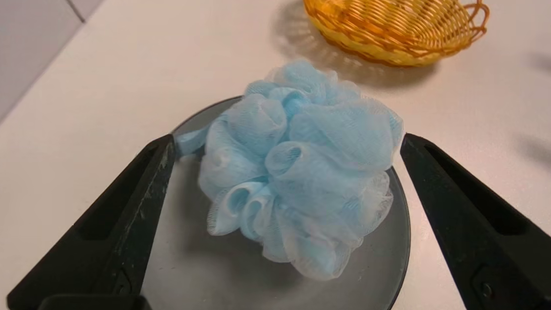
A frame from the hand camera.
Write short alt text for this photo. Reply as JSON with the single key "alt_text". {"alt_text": "A light blue mesh bath puff on a round grey plate, with a yellow basket behind it on a pale surface."}
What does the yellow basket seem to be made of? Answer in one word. Wicker
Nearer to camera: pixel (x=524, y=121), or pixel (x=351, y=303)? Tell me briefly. Pixel (x=351, y=303), I think.
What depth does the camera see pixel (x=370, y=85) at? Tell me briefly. Somewhere near 340 mm.
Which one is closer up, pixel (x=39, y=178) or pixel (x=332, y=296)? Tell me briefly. The nearer one is pixel (x=332, y=296).
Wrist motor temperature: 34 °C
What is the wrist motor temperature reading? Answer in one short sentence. The wrist motor temperature is 34 °C.
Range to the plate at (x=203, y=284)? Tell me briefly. Close to 255 mm.
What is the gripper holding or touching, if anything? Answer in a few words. Nothing clearly; its jaws are open.
